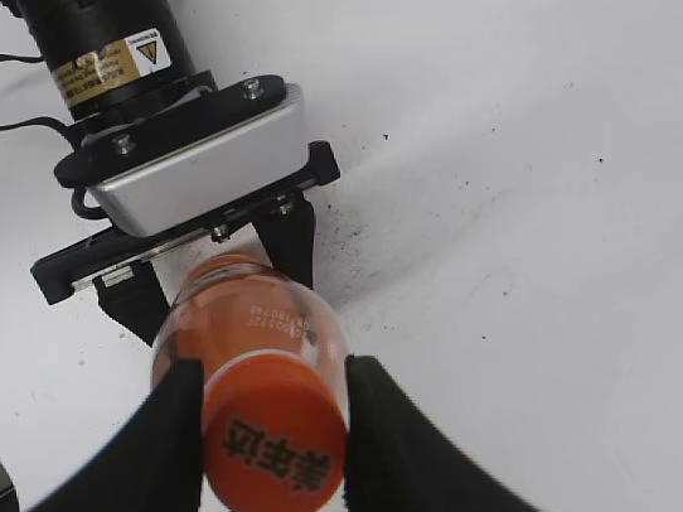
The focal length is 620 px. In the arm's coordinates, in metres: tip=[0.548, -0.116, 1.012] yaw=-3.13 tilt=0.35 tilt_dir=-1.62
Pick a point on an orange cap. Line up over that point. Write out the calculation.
Orange cap: at (275, 453)
Spot straight below the gripper: (276, 408)
Error right in the picture: about 0.000 m
Error up in the picture: about -0.005 m
Picture right, in the arm's axes = (cos(yaw), sin(yaw)) = (cos(-3.13), sin(-3.13)) = (-1.000, -0.012)
Picture up, in the arm's axes = (-sin(yaw), cos(yaw)) = (0.012, -1.000)
Move = error right * picture right + error up * picture up = 0.000 * (-1.000, -0.012) + (-0.005) * (0.012, -1.000) = (0.000, 0.005) m
Goal = tip + move = (0.548, -0.116) + (0.000, 0.005) = (0.548, -0.111) m
Length of the move = sqrt(0.000^2 + 0.005^2) = 0.005 m
Already lined up (within 0.02 m)? 0.005 < 0.02, so yes
